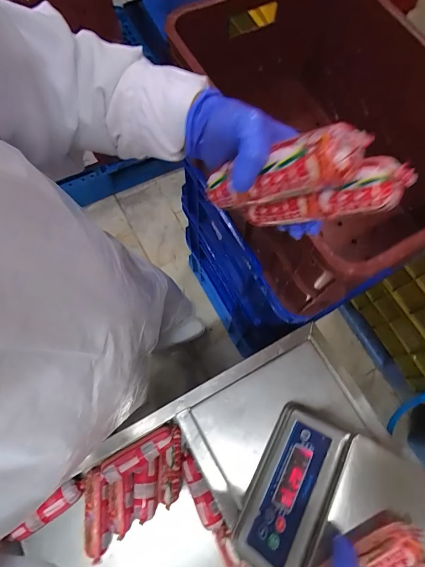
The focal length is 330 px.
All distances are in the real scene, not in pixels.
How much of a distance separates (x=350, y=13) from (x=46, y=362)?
676 mm

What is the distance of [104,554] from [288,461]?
0.375 meters

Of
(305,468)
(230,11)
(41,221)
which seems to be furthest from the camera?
(230,11)

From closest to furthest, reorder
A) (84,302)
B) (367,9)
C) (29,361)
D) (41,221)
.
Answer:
1. (29,361)
2. (41,221)
3. (84,302)
4. (367,9)

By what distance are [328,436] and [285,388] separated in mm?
116

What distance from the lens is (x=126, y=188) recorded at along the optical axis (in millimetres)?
1494

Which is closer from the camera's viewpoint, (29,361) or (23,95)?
(29,361)

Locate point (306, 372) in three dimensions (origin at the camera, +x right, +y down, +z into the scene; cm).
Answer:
(17.2, 16.3, 59.9)

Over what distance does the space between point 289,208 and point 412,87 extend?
557mm

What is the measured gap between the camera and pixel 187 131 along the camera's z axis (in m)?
0.304

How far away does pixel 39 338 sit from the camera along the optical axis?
0.221 meters

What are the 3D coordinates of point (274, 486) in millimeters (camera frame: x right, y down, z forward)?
(92, 300, 485)

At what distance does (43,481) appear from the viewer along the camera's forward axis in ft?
0.832

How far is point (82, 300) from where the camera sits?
0.888 ft

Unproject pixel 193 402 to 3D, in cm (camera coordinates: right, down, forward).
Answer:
(-3.2, 20.6, 56.9)

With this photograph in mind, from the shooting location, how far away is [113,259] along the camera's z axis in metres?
0.323

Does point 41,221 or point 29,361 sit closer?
point 29,361

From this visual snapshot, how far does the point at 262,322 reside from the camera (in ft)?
2.772

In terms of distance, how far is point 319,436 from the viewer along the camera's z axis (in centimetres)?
49.3

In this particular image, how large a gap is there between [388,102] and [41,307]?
0.771 m

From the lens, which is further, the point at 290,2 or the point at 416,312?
the point at 416,312

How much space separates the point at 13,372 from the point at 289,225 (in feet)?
0.838

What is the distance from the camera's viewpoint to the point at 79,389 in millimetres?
274
